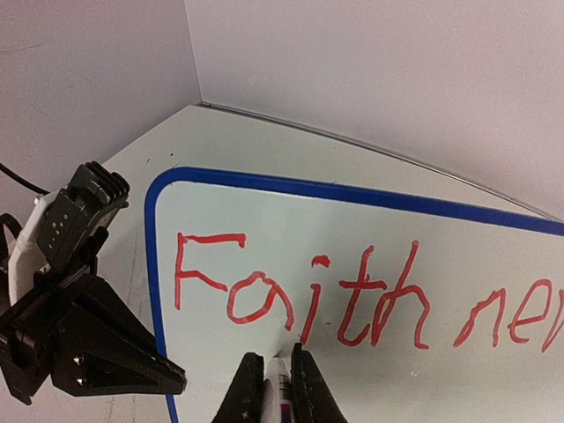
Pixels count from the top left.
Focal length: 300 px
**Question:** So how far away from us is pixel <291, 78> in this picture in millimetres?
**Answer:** 528 mm

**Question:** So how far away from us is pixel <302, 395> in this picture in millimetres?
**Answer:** 69 mm

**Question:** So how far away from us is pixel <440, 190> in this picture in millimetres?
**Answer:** 407 mm

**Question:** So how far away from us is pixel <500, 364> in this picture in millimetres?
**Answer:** 111 mm

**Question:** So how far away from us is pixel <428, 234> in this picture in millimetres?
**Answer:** 107 mm

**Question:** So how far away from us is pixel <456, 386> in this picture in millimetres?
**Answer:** 119 mm

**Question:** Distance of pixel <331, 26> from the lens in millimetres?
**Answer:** 416 mm

